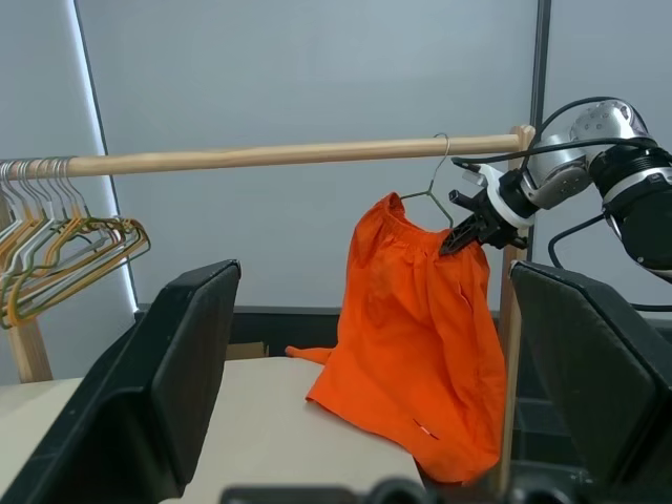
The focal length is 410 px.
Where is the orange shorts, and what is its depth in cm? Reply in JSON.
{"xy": [419, 335], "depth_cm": 58.2}
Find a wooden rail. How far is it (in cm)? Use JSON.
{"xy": [273, 155], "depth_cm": 59.3}
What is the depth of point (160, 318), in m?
0.07
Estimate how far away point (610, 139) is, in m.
0.37
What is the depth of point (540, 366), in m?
0.09
